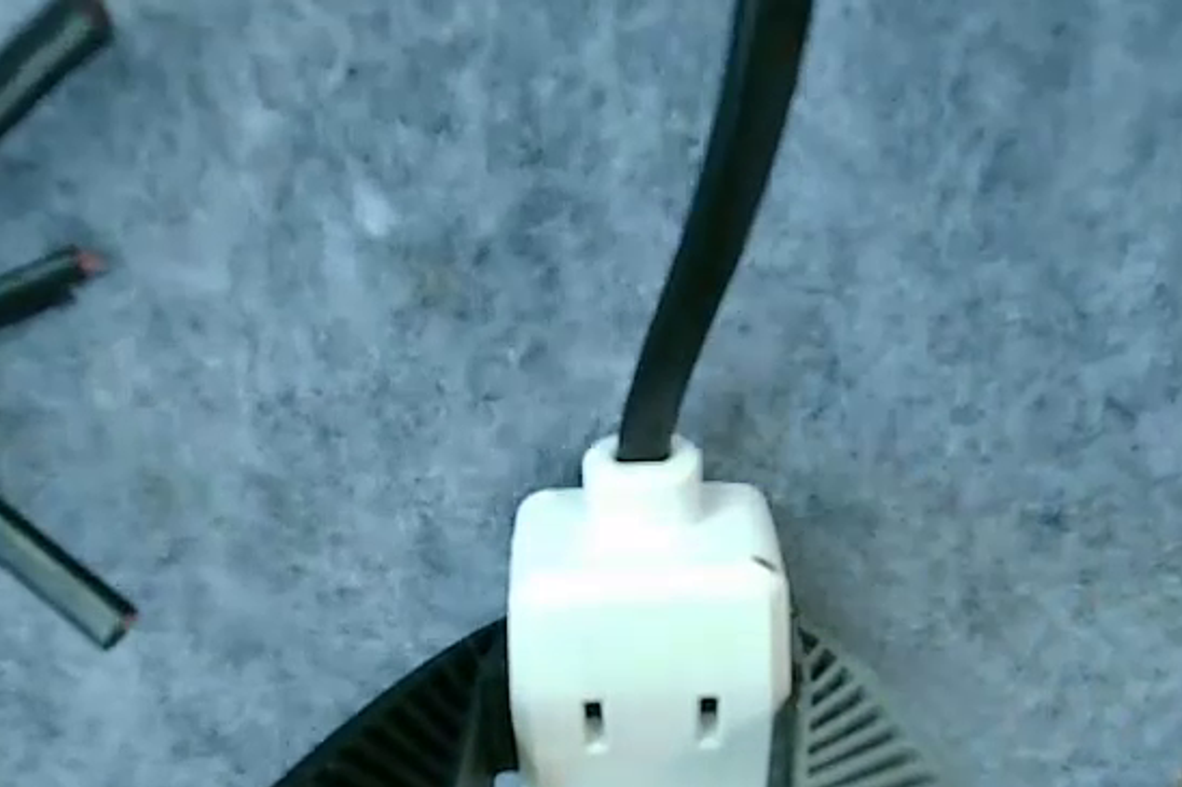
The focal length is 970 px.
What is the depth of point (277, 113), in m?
0.10
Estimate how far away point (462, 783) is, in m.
0.10
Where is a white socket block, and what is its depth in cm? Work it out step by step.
Position in the image: (650, 602)
Opposite edges: (509, 668), (789, 657)
Apparent span = √((789 − 509)² + (668 − 657)²) = 280 px
Actual span ≈ 3.0 cm
Depth = focal length × actual span / apparent span = 970 × 3.0 / 280 = 10.4 cm
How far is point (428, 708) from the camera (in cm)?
10.9
